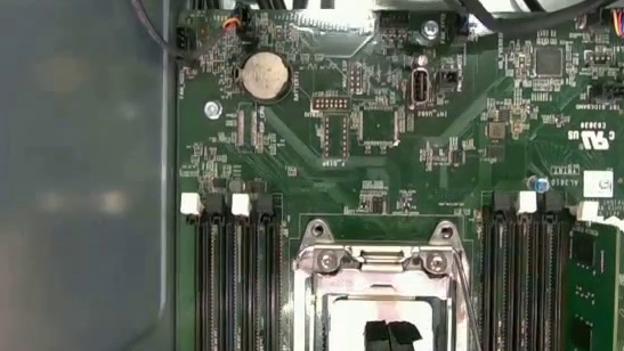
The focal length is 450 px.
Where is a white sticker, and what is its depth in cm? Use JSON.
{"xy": [598, 180], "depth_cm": 19.6}
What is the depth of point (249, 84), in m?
0.19
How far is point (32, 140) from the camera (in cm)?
11.6
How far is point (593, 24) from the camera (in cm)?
19.6
